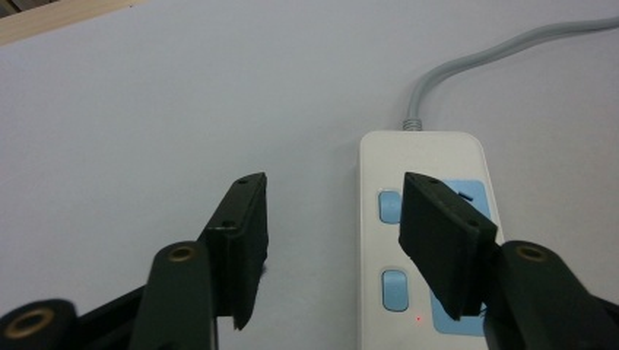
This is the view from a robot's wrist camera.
Q1. The point at column 389, row 285 and the point at column 570, row 175: which of them is farther from the lens?
A1. point at column 570, row 175

Q2. Which of the point at column 191, row 213 or the point at column 98, row 113 is the shorter distance from the camera?
A2. point at column 191, row 213

Q3. If I'm looking through this camera, how far away is the point at column 580, row 123, in cm?
A3. 22.7

